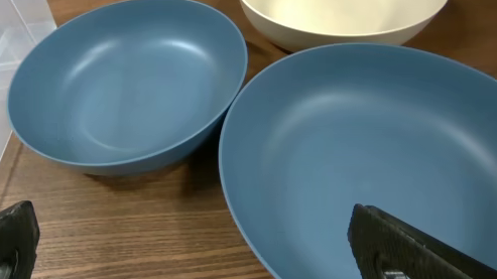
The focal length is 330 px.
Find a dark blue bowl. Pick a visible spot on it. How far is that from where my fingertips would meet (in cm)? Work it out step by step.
Where the fingertips would meet: at (201, 218), depth: about 9.5 cm
Dark blue bowl: at (125, 88), depth: about 32.2 cm
Forward = object depth - fingertip depth = 32.2 - 9.5 = 22.7 cm
Right of the fingertips: about -7.5 cm
Down from the fingertips: about -4.5 cm
Distance = sqrt(forward^2 + right^2 + down^2) = sqrt(22.7^2 + (-7.5)^2 + (-4.5)^2) = 24.3 cm
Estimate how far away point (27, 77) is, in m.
0.286
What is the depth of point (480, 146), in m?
0.227
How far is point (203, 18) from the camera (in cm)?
31.9
